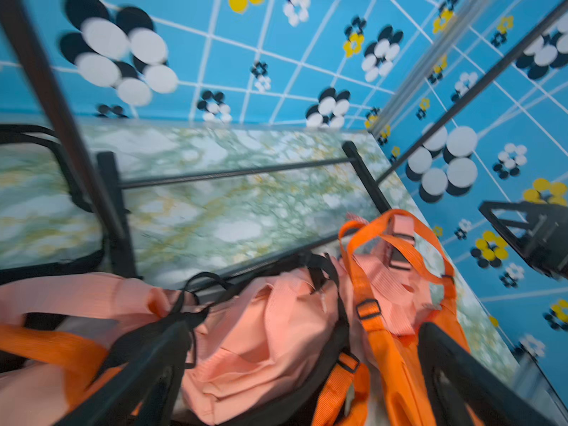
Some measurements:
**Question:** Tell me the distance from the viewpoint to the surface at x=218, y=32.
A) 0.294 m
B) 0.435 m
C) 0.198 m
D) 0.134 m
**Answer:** B) 0.435 m

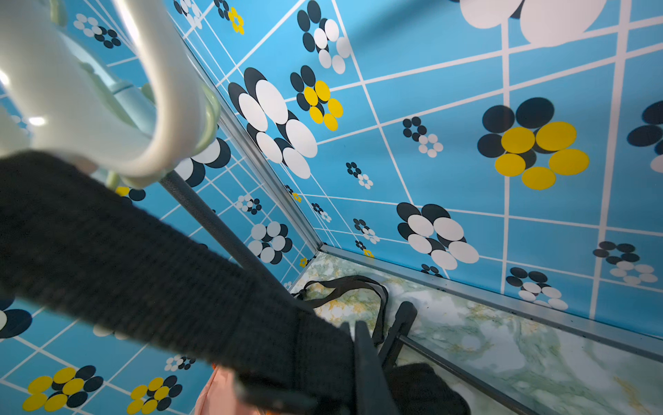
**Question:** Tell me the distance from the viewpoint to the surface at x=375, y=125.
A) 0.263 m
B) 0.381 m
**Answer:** B) 0.381 m

